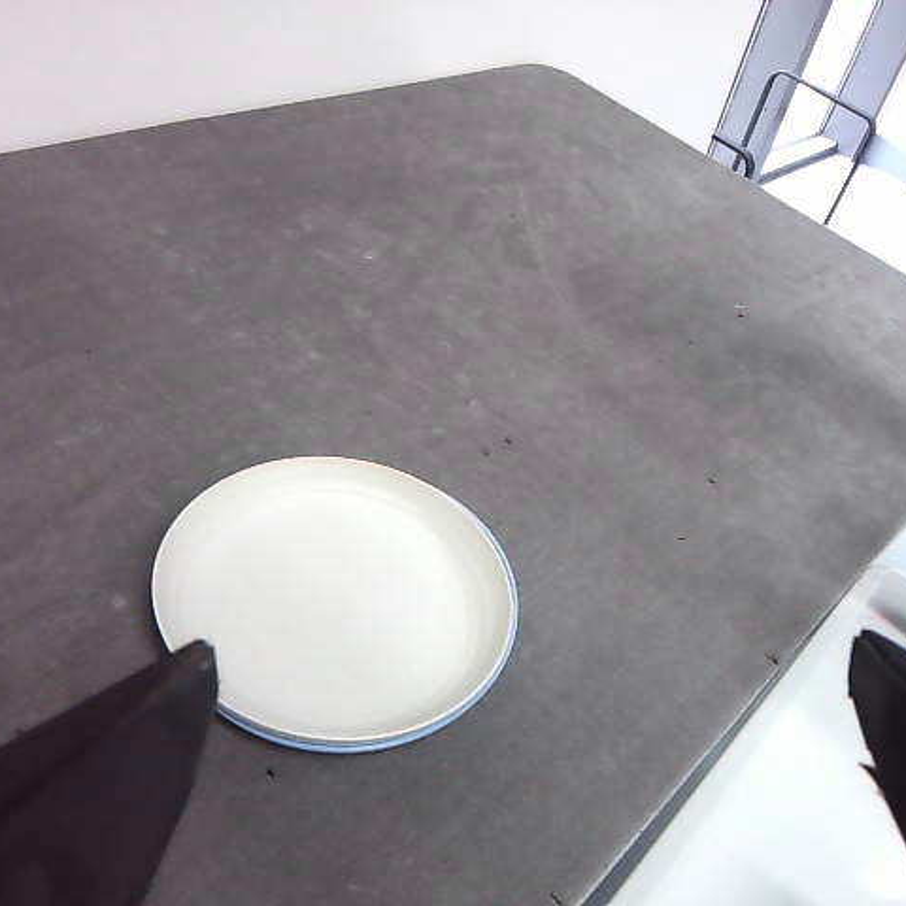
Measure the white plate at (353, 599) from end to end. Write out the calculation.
Physical span ≈ 20.8 cm
Edges: (153, 604), (516, 604)
Span in the image = 516 − 153 = 363 px
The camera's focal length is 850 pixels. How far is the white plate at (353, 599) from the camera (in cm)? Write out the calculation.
Distance = focal length × physical span / span in the image = 850 × 20.8 / 363 = 48.7 cm
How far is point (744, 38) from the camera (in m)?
1.646
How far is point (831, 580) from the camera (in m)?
0.639
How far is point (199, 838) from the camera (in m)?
0.412
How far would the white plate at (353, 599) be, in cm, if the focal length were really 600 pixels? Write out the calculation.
Distance = focal length × physical span / span in the image = 600 × 20.8 / 363 = 34.4 cm
